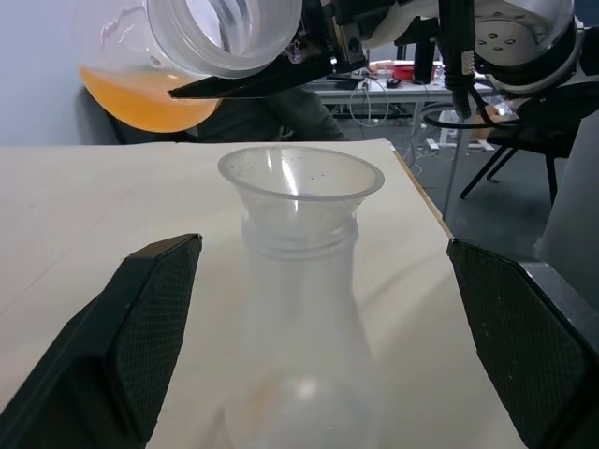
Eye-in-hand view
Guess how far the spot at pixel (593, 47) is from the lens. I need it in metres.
0.271 m
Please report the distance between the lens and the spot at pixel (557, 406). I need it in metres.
0.061 m
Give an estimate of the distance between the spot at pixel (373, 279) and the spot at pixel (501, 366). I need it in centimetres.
23.8 cm
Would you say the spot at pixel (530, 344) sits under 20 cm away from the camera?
yep
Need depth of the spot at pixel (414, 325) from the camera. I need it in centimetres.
26.7 cm
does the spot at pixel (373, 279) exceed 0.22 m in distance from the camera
yep
